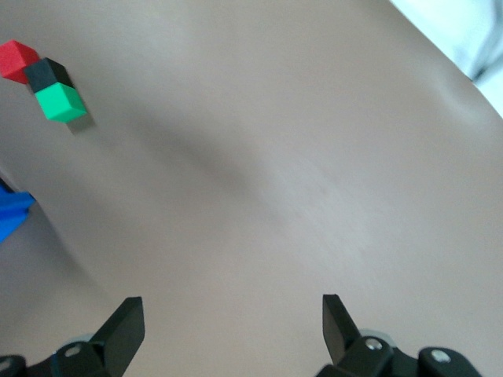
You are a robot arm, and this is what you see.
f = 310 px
Operator: Which way and how far, on each of its three axes, should the hand travel to reach the red cube near (16, 55)? Reply in plain English.
Robot: The red cube near (16, 55) is 10.6 in left, 7.7 in up and 8.8 in forward.
Operator: Sideways distance, fingertips to the green cube near (60, 101)? Reply in plain English.
Robot: 8.8 in left to line up with the green cube near (60, 101).
Operator: Where along the depth axis is the green cube near (60, 101), counting from the camera? Reply in plain English.
Robot: Somewhere near 14.5 in.
Operator: To aim straight at the green cube near (60, 101), how far up or down in the gripper's own frame should the gripper travel? Reply in plain English.
Robot: Move 5.6 in up.
